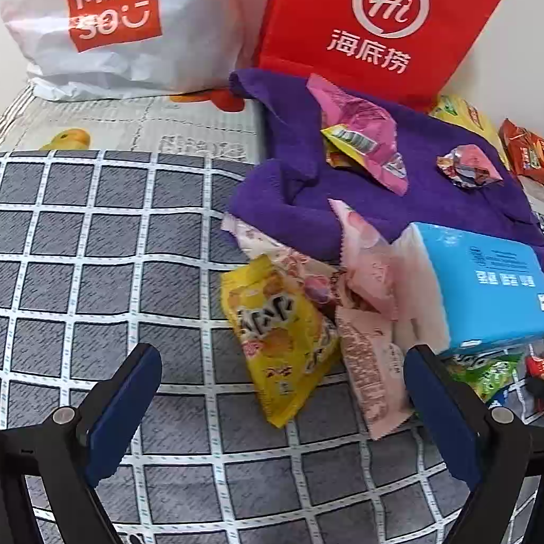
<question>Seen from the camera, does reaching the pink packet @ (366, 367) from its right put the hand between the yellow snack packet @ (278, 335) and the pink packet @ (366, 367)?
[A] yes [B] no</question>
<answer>[B]</answer>
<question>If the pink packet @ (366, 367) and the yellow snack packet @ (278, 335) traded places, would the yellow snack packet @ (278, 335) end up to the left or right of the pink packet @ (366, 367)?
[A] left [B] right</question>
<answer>[B]</answer>
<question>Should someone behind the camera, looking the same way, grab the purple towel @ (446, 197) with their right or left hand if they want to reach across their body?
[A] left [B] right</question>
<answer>[A]</answer>
